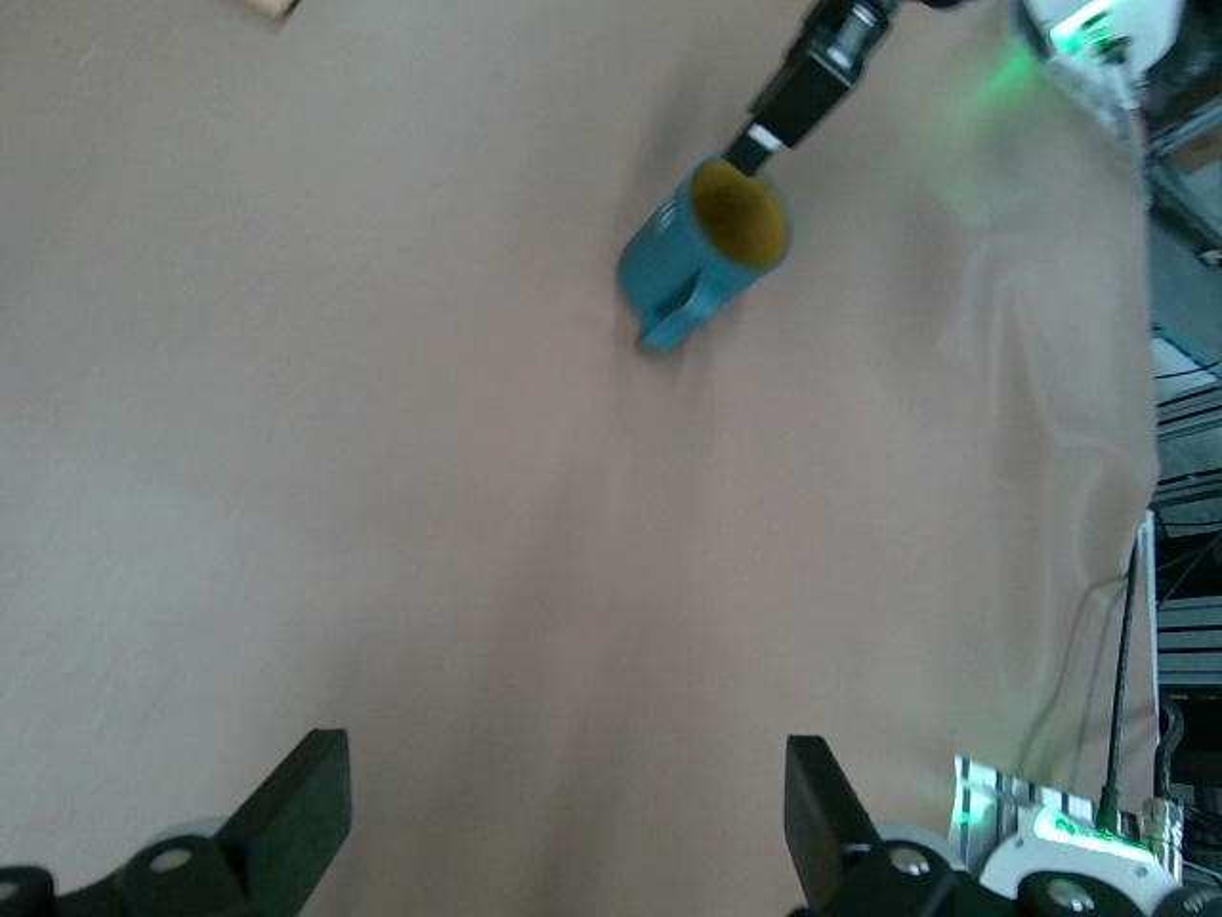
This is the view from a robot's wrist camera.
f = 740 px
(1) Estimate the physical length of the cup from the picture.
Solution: 11 cm.
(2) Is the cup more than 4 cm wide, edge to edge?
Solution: Yes.
